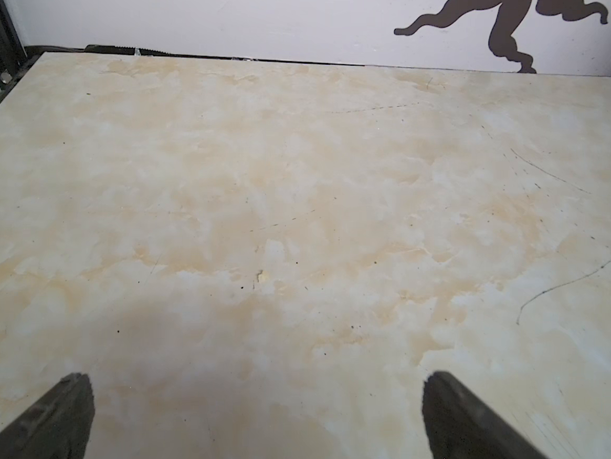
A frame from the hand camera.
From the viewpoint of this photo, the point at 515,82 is 43.9 cm away.
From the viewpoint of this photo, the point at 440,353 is 21.1 cm away.
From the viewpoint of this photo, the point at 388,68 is 44.5 cm away.
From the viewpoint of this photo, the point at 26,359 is 16.0 cm away.
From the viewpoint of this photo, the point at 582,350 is 23.1 cm away.
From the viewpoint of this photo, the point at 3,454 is 6.5 cm away.
